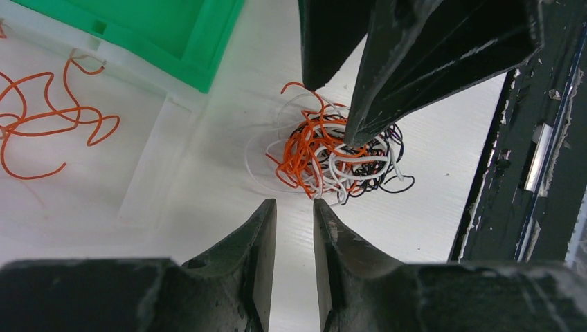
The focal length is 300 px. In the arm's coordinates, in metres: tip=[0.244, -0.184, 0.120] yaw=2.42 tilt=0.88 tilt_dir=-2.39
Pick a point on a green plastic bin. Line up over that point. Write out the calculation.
Green plastic bin: pixel (174, 31)
Spot straight below the gripper: (281, 188)
Error right in the picture ≈ -0.087 m
Error up in the picture ≈ 0.130 m
Picture right, in the arm's axes = (cos(yaw), sin(yaw)) = (cos(2.42), sin(2.42)) = (-0.751, 0.661)
Picture up, in the arm's axes = (-sin(yaw), cos(yaw)) = (-0.661, -0.751)
Move = error right × picture right + error up × picture up = -0.087 × (-0.751, 0.661) + 0.130 × (-0.661, -0.751) = (-0.021, -0.155) m
New position = tip + move = (0.244, -0.184) + (-0.021, -0.155) = (0.223, -0.339) m
Length of the move = √((-0.021)² + (-0.155)²) = 0.156 m
Lined up to begin with (within 0.02 m)? 0.156 ≥ 0.02, so no
